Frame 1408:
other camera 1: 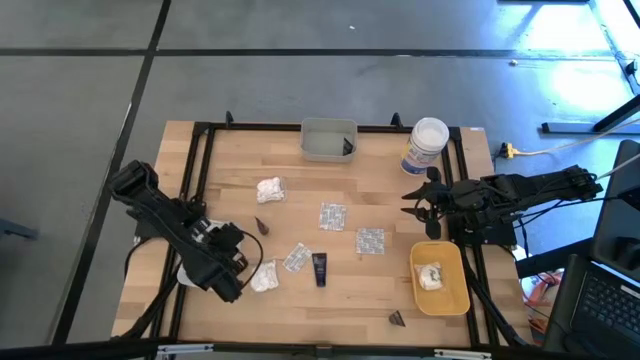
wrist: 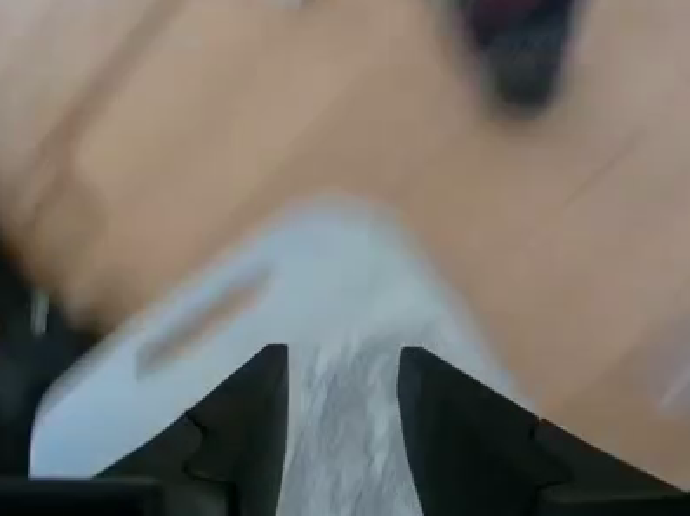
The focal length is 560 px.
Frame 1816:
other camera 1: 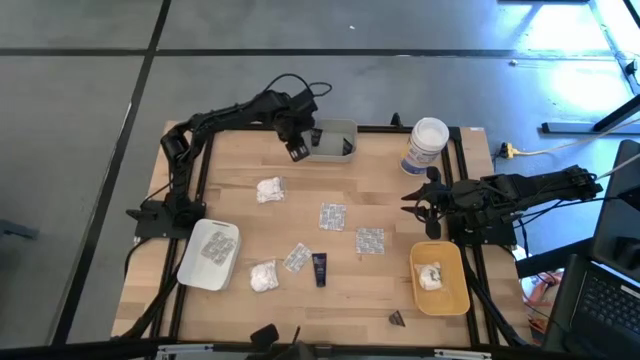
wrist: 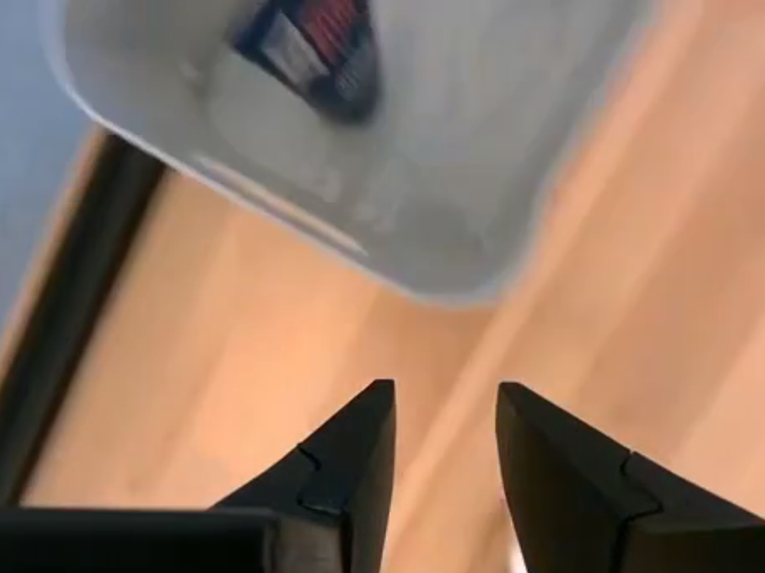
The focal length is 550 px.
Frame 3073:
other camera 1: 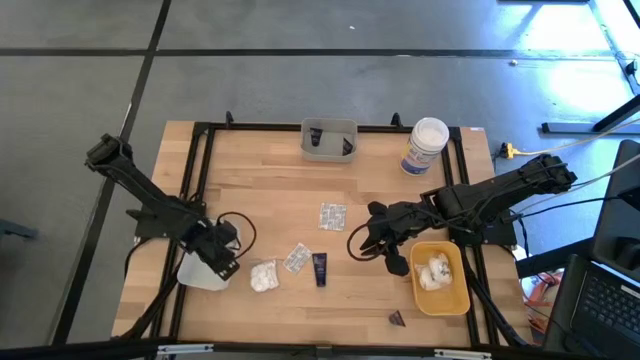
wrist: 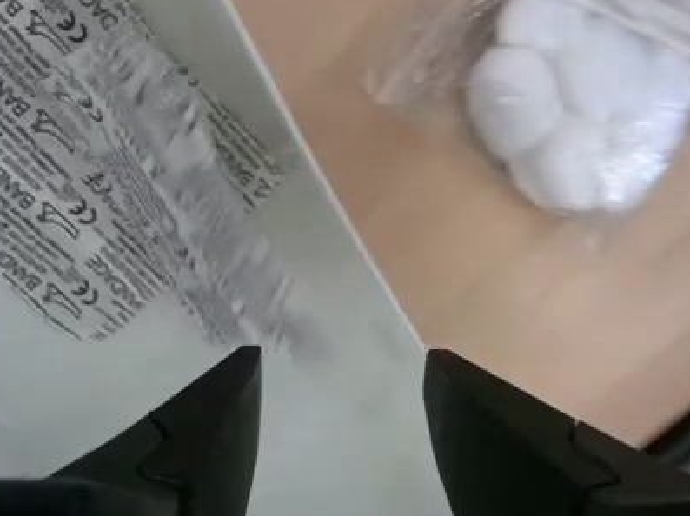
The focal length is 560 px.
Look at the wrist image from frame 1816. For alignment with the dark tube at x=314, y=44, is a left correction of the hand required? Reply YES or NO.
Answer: YES.
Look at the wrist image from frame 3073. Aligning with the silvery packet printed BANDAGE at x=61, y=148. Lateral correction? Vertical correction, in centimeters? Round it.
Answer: 7 centimeters to the left, 3 centimeters up.
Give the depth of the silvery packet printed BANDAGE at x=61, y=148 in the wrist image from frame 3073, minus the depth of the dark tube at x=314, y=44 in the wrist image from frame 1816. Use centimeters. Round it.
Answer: -5 centimeters.
